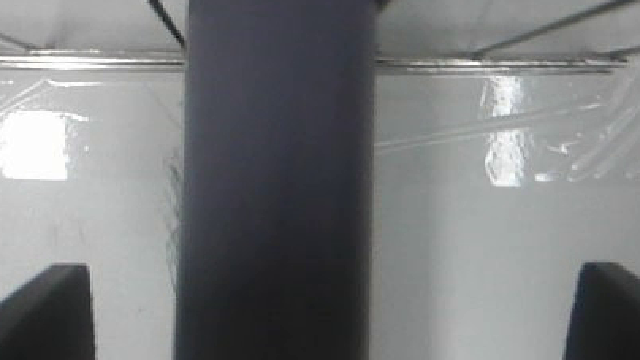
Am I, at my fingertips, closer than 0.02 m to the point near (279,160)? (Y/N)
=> N
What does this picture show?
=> A close-up view of a dark, straight-sided upright object in front of a shiny pale grey surface, with gripper fingertips at the lower corners.
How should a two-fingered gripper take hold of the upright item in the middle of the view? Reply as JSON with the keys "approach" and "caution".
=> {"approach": "centre the item between the fingers and close on its left and right sides", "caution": "close slowly and check the grip before moving, as its material and weight are unclear"}
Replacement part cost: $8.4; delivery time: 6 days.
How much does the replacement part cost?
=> The replacement part costs $8.4.
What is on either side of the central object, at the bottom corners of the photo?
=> The dark gripper fingertips
